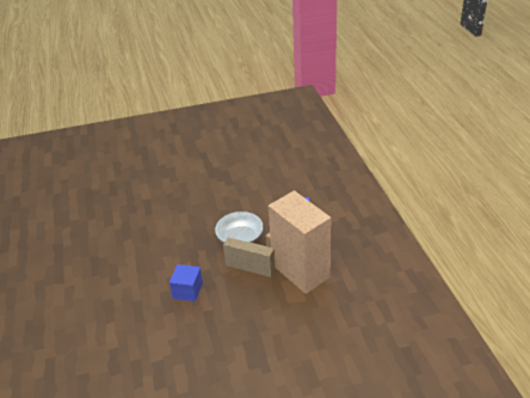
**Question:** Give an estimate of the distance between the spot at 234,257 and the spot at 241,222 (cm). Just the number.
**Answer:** 11

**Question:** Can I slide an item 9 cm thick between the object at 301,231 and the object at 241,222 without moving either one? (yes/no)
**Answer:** No.

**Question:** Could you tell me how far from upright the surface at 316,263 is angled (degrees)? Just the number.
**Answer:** 0

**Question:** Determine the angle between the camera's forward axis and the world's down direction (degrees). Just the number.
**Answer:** 50

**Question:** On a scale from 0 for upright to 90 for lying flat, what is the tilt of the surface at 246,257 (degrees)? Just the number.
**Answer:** 1

